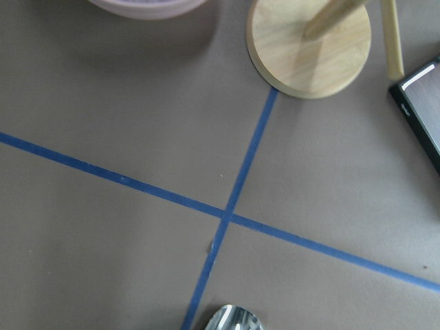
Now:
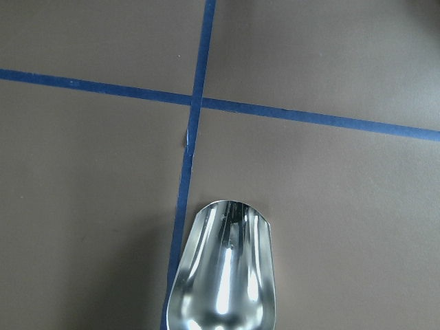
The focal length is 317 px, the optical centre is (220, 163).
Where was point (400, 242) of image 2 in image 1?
out of view
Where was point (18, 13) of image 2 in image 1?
[144, 153]
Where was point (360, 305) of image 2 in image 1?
out of view
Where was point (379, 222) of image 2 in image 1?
out of view
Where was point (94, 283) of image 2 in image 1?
out of view
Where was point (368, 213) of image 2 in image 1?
out of view
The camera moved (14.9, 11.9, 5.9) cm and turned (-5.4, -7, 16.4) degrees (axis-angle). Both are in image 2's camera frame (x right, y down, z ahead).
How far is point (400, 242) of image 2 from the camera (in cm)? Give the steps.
Match in image 1: out of view, so can't triangulate
Estimated depth ≈ 32.9 cm
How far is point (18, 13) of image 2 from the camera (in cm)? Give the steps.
Match in image 1: (144, 153)
Lens distortion: small
With the camera's turn undone = (144, 153) rotated by (5.4, 7, -16.4) degrees = (179, 140)
Shift in x = 179 - 18 = 161 px
Pixels from centre = 179 - 220 = -41 px
Depth = (focal length · move right - pixels from centre · move ahead) / shift = (317 · 14.9 - (-41) · 5.9) / 161 = (4723.3 - (-241.9)) / 161 = 4965.2 / 161 = 30.8 cm
